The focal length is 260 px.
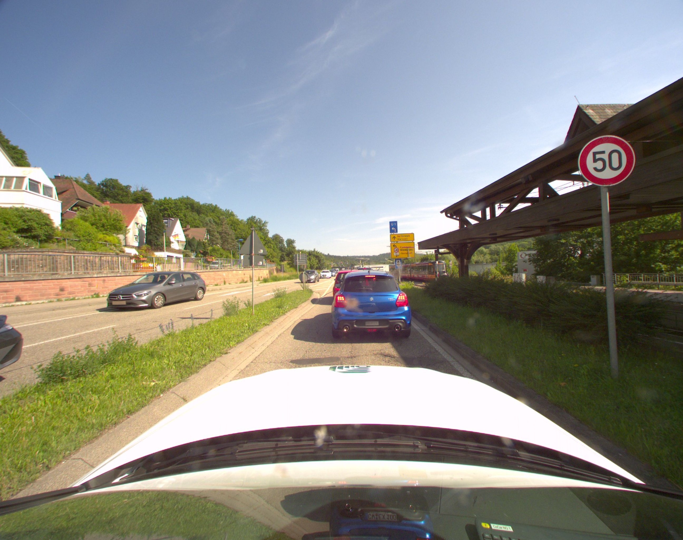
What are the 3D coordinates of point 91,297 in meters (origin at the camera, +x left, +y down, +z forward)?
(13.94, 1.54, 13.99)

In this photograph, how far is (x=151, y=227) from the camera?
51091 mm

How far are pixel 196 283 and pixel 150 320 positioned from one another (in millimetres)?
5398

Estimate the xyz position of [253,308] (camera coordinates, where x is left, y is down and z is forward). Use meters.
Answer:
(2.81, 1.21, 7.77)

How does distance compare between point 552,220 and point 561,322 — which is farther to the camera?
point 552,220

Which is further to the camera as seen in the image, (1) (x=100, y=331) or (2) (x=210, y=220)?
(2) (x=210, y=220)

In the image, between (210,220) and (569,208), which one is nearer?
(569,208)

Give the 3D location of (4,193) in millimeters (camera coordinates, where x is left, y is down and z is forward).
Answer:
(29002, -6284, 21678)

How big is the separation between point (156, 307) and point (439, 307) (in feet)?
38.6

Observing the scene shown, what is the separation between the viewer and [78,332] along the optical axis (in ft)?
21.7

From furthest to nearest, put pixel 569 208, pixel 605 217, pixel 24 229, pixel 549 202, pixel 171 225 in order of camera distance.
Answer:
pixel 171 225, pixel 24 229, pixel 605 217, pixel 549 202, pixel 569 208

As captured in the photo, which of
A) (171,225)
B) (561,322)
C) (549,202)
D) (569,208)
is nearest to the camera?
(561,322)

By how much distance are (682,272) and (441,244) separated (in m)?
20.6

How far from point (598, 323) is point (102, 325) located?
11.7 metres

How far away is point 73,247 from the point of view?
789 inches

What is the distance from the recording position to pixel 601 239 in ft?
84.1

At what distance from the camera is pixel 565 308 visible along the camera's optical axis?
15.5 feet

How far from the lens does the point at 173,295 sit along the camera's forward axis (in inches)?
455

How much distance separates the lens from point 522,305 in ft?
18.3

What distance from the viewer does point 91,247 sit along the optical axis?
71.5 ft

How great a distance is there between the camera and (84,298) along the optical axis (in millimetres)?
13646

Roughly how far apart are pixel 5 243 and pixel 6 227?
3.61 feet

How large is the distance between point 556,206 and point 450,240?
16.7 feet
